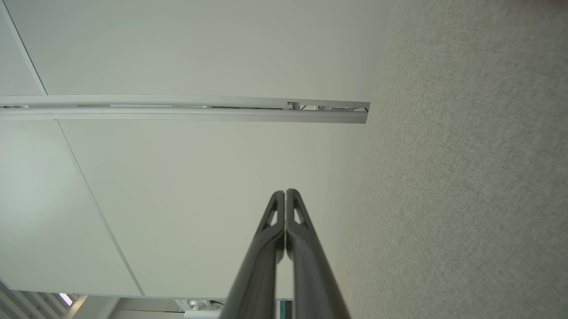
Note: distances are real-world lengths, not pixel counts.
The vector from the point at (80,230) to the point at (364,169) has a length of 1.115 m.
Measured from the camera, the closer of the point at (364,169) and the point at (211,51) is the point at (364,169).
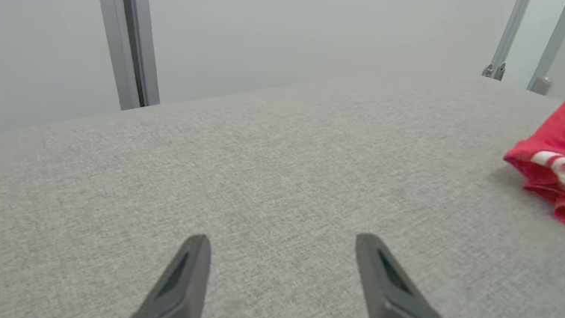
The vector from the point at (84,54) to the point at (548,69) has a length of 1.304 m.
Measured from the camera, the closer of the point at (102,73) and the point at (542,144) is the point at (542,144).
